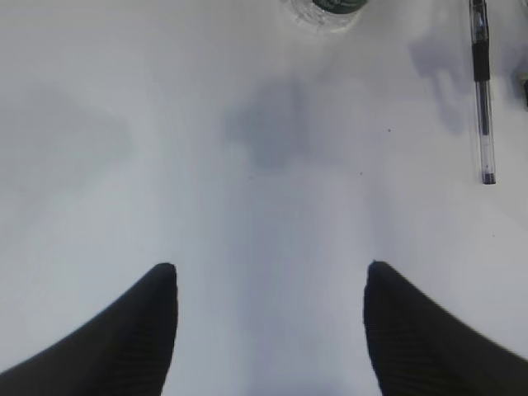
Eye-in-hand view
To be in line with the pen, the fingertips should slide 0.167 m right.
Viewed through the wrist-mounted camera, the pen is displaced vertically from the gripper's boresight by 0.078 m up.
